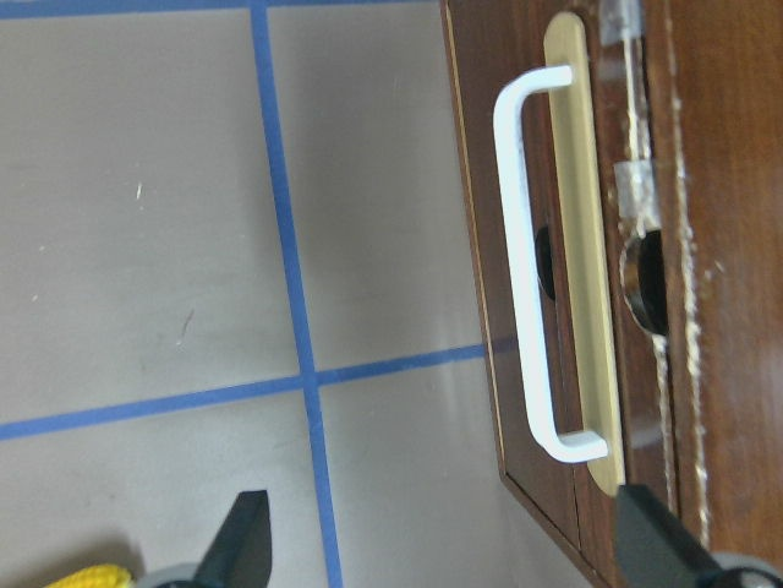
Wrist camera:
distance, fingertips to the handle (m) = 0.11
